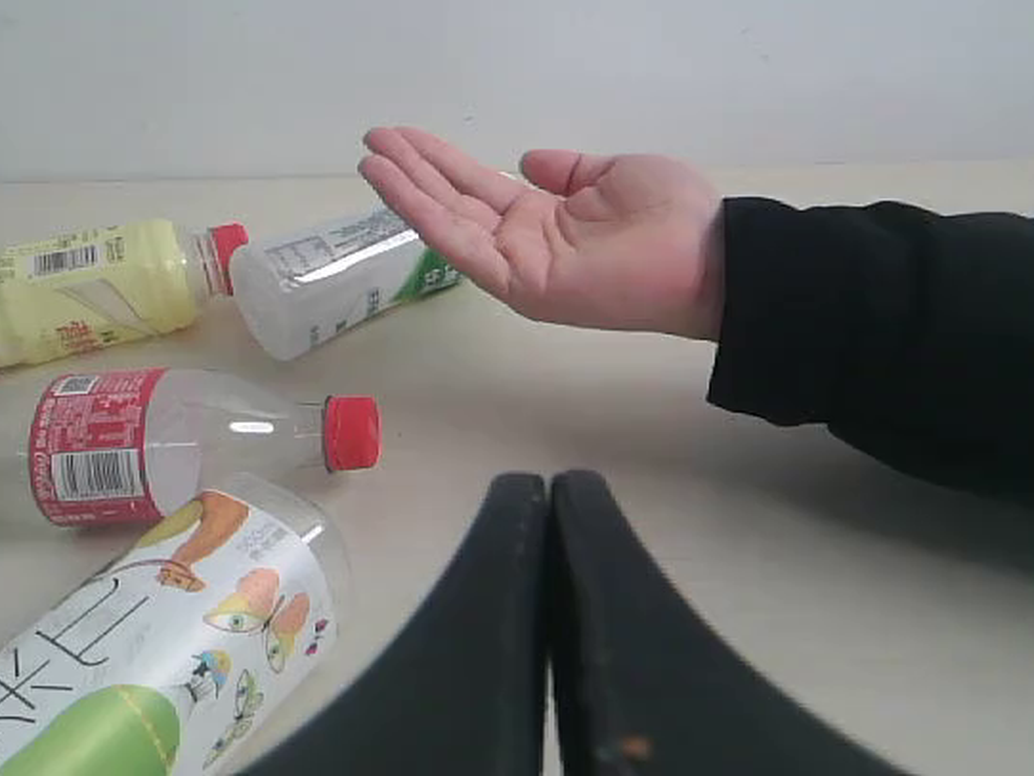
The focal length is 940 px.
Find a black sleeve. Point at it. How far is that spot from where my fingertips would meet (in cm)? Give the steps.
Where the fingertips would meet: at (548, 546), depth ~ 12.0 cm
Black sleeve: at (826, 314), depth ~ 31.6 cm
Forward = object depth - fingertip depth = 31.6 - 12.0 = 19.6 cm
Right of the fingertips ~ 9.6 cm
Down from the fingertips ~ -2.3 cm
Straight-line distance = sqrt(forward**2 + right**2 + down**2) = sqrt(19.6**2 + 9.6**2 + (-2.3)**2) = 21.9 cm
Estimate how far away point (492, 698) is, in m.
0.070
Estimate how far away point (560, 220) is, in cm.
36.2
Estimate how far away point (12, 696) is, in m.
0.260
